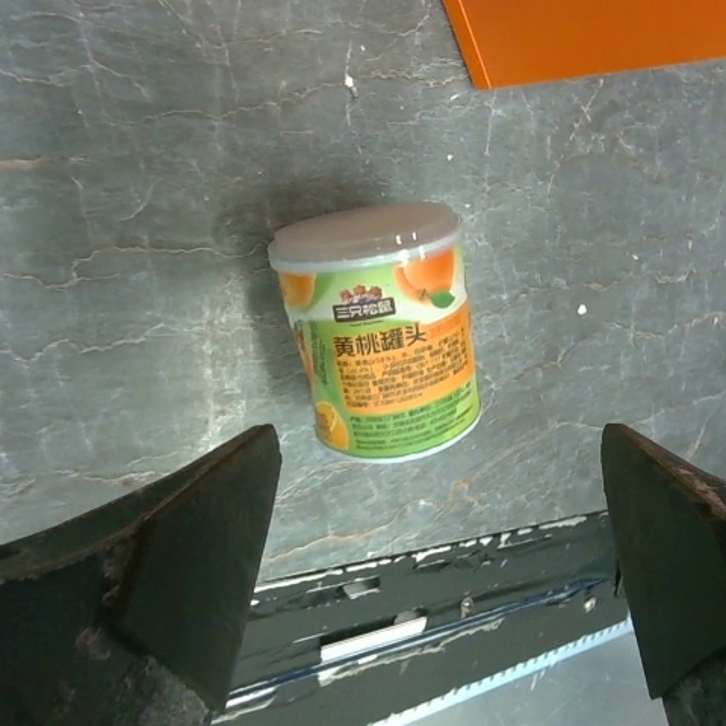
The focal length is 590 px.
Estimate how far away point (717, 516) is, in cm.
8.8
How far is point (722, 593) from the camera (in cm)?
8.3
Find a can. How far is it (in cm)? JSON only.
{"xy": [371, 276], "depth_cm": 20.0}
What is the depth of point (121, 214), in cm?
21.4
